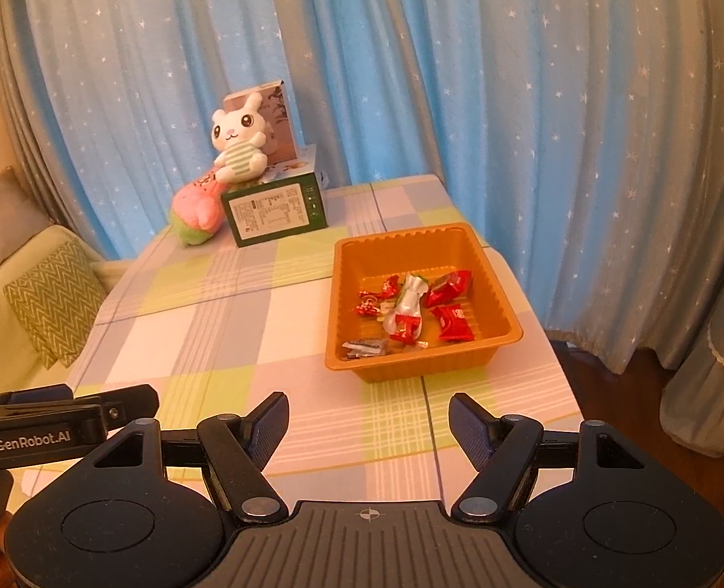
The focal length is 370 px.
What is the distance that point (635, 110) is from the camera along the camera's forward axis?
71.1cm

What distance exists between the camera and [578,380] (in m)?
1.22

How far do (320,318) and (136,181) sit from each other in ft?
3.76

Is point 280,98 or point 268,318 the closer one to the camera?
point 268,318

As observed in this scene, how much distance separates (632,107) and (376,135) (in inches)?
29.28

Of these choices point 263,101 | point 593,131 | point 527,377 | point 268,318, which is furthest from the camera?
point 593,131

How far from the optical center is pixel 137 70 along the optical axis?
0.88m

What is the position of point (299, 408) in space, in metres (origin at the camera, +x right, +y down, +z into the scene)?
(-0.076, 0.139, 0.433)

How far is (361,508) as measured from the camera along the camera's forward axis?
0.06 meters

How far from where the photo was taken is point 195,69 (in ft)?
2.99

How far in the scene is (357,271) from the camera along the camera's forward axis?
0.60 m

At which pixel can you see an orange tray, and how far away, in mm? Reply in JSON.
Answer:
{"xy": [504, 310], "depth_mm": 411}

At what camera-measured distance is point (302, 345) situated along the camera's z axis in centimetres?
51.9

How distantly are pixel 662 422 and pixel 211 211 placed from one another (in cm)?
159.7

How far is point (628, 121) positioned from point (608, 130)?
71 mm

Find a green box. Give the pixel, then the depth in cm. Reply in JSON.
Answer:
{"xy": [276, 210], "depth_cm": 75.0}

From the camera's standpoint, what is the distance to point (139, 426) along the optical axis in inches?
3.08

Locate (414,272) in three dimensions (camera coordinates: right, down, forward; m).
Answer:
(0.086, -0.036, 0.608)

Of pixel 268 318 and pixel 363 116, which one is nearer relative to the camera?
pixel 268 318
